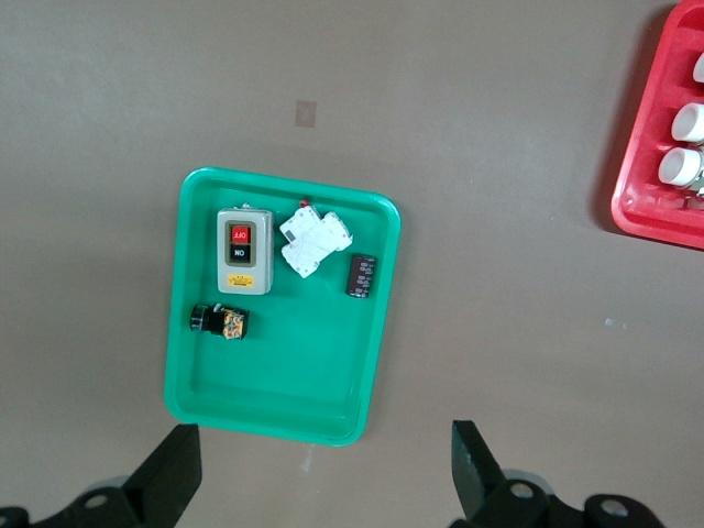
Side to side, the width of the green tray is about 262 mm.
The range from the camera to the green tray is 575 mm.
